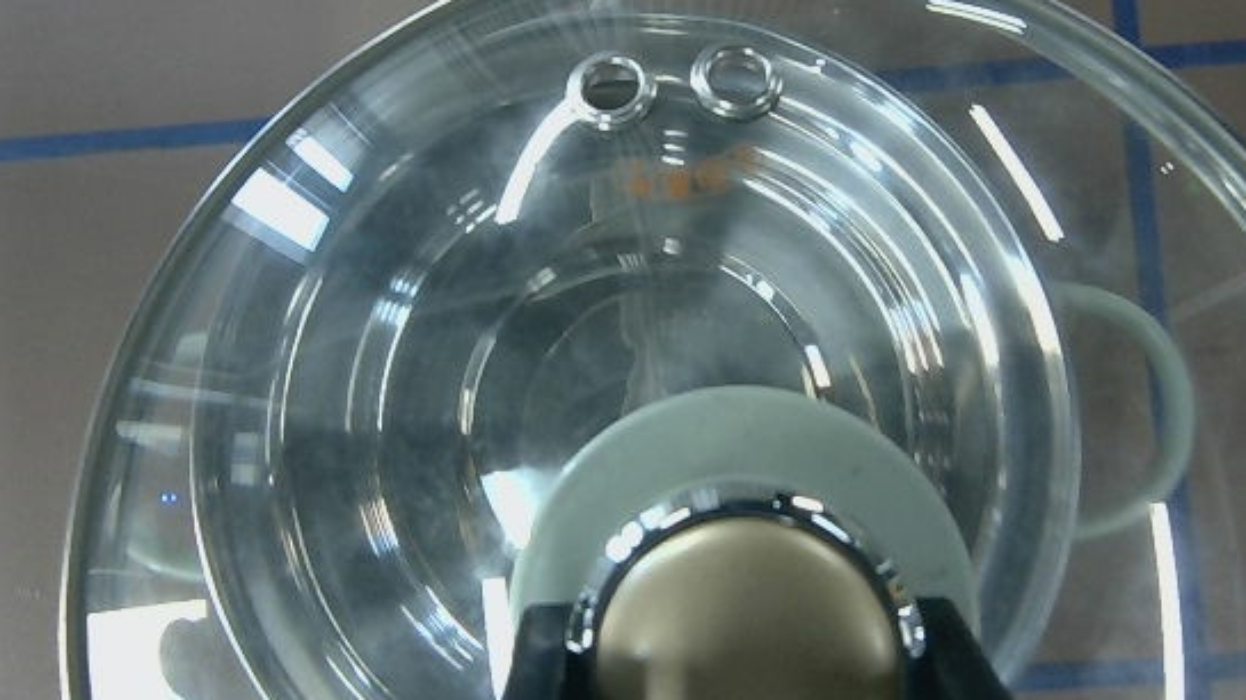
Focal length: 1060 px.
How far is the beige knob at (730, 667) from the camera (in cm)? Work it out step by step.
Actual size ~ 4.0 cm
Endpoints: (595, 667), (901, 667)
Size in the image = 901 - 595 = 306 px
Depth = focal length * actual size / size in the image = 1060 * 4.0 / 306 = 13.9 cm
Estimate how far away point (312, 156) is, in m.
0.208
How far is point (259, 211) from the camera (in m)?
0.207
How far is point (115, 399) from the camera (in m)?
0.198
